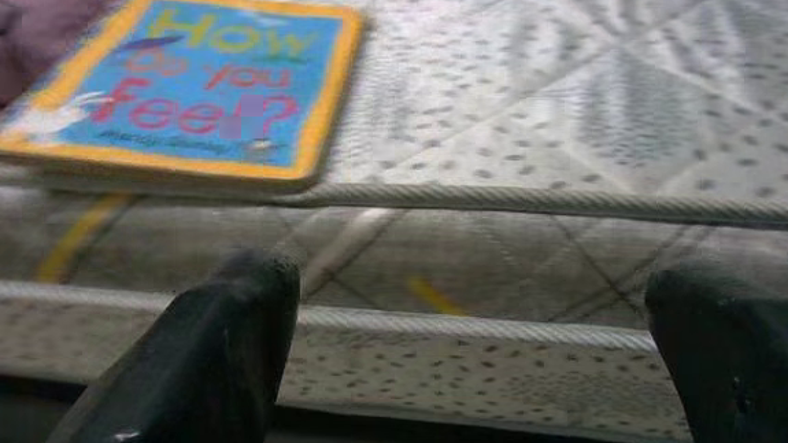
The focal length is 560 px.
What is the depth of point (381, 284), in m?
0.29
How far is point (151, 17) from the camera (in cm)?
36.5
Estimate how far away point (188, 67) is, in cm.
33.1
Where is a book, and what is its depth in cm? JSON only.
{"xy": [189, 82], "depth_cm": 32.2}
